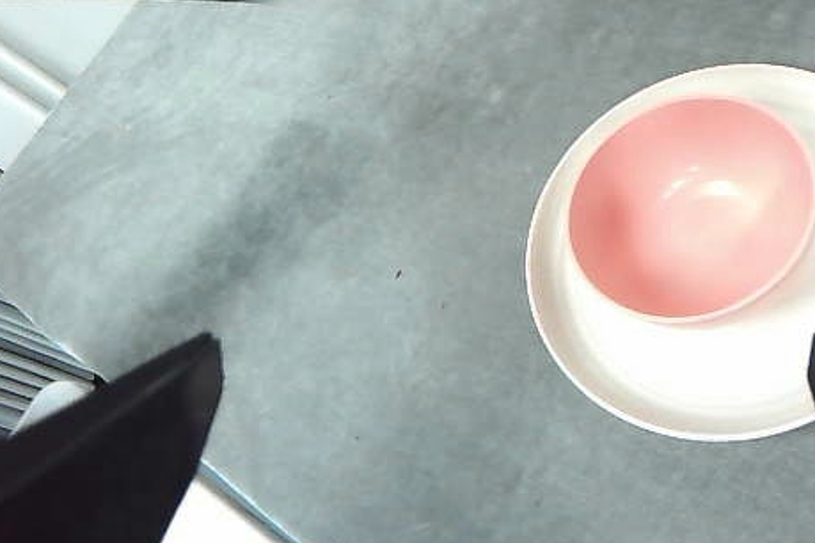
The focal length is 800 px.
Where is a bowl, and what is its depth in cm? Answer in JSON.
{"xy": [691, 215], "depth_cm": 42.9}
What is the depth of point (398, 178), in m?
0.53
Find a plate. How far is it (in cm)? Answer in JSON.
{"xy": [711, 380], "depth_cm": 37.9}
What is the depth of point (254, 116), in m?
0.63
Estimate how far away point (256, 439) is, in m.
0.47
